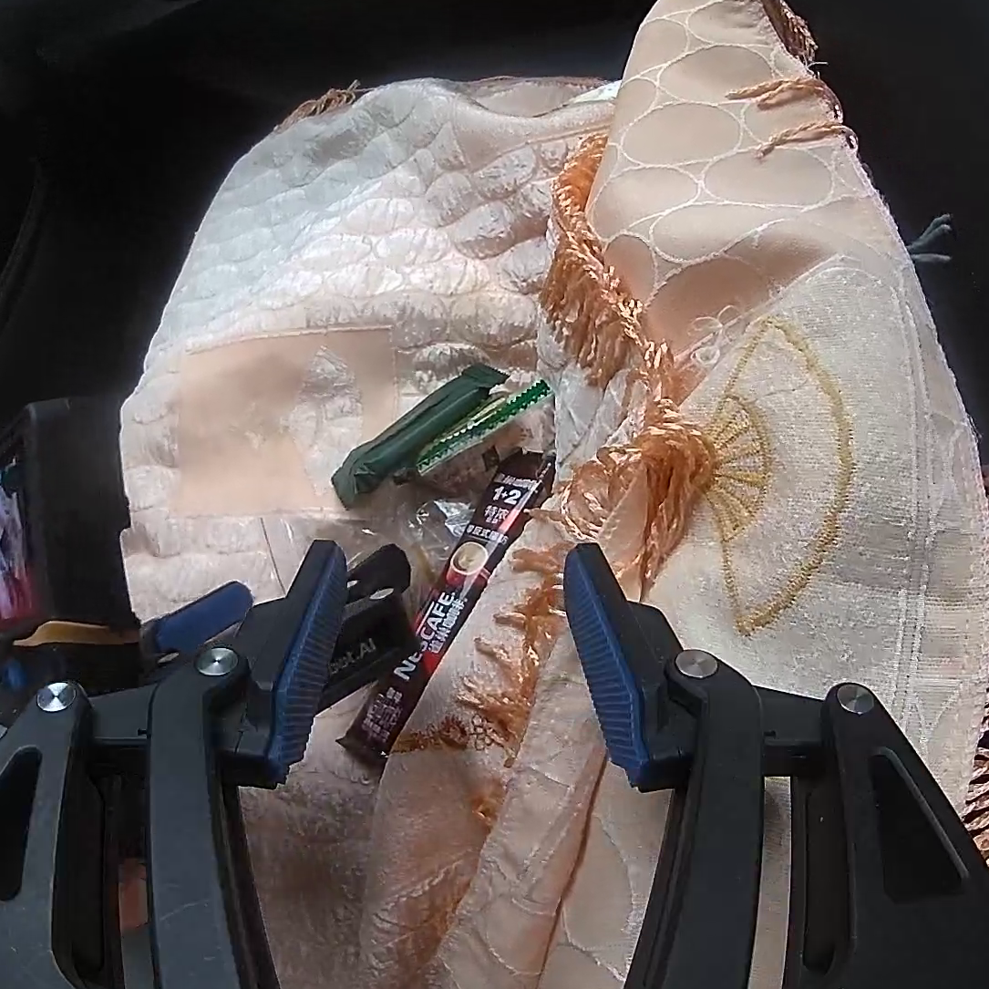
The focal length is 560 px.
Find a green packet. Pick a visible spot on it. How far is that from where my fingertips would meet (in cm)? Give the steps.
Where the fingertips would meet: pixel (457, 577), depth ≈ 12.9 cm
Green packet: pixel (441, 409), depth ≈ 25.4 cm
Ahead = object depth - fingertip depth = 25.4 - 12.9 = 12.5 cm
Right of the fingertips ≈ -0.6 cm
Down from the fingertips ≈ -4.3 cm
Total distance = sqrt(ahead^2 + right^2 + down^2) = sqrt(12.5^2 + (-0.6)^2 + (-4.3)^2) = 13.2 cm
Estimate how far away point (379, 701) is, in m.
0.20
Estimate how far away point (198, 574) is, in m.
0.27
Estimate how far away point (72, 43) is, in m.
0.39
